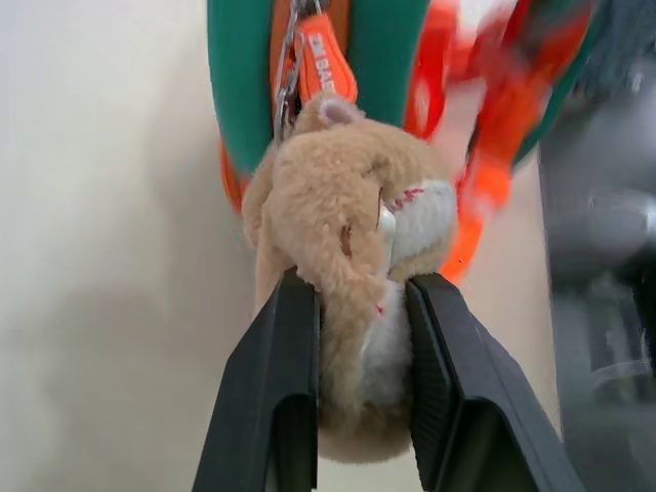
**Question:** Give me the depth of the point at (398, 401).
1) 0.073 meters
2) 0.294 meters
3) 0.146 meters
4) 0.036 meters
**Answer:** 1) 0.073 meters

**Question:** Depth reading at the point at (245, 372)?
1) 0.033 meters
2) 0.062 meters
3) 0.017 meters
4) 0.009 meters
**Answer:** 2) 0.062 meters

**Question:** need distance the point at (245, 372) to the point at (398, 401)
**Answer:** 0.029 meters

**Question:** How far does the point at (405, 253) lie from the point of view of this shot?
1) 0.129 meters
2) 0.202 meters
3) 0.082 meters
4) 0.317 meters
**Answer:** 3) 0.082 meters

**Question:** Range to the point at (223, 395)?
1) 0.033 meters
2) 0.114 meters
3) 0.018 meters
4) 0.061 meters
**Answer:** 4) 0.061 meters

